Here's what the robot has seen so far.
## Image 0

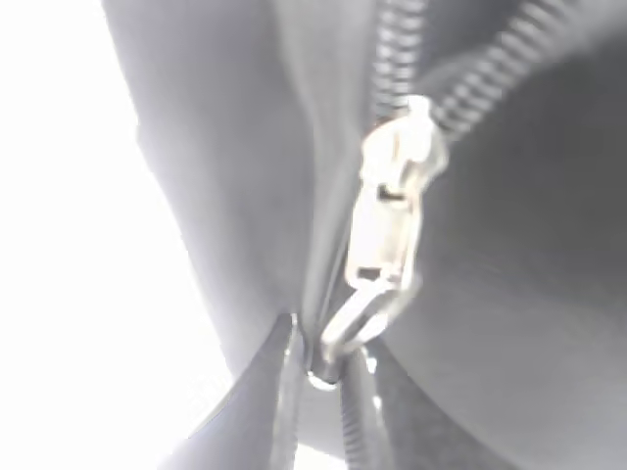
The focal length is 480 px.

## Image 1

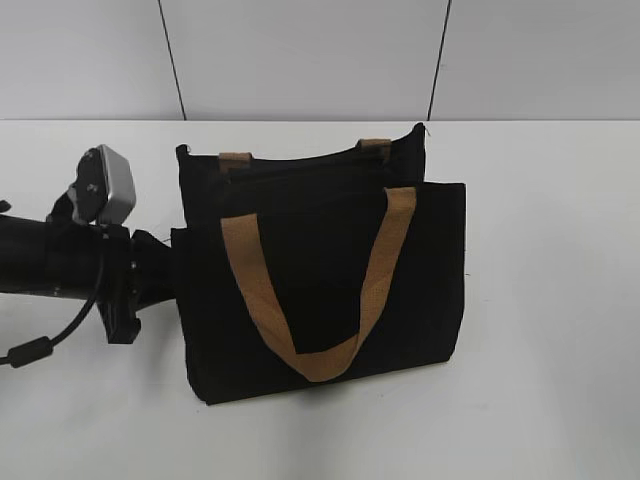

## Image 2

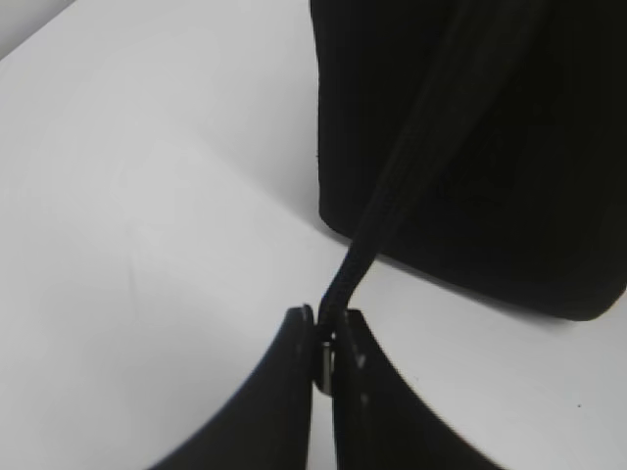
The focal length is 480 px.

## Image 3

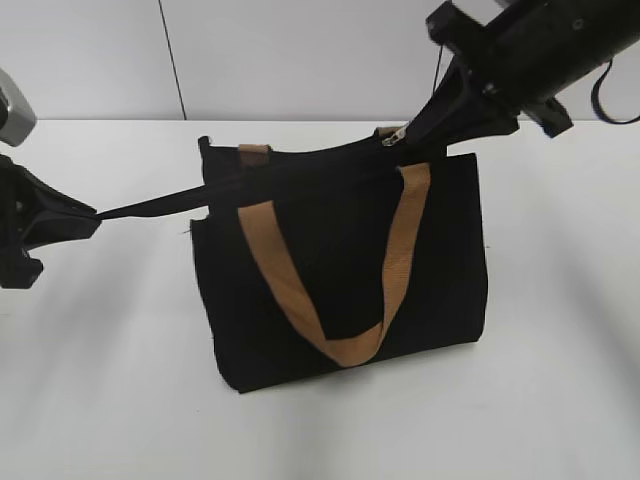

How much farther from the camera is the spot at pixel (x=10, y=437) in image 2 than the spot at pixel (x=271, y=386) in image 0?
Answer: 15 cm
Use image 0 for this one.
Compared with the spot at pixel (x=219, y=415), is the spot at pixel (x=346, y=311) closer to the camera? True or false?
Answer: false
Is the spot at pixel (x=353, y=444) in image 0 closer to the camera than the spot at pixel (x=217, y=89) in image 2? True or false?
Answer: true
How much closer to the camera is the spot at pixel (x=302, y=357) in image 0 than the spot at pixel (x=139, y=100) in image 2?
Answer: 19 cm
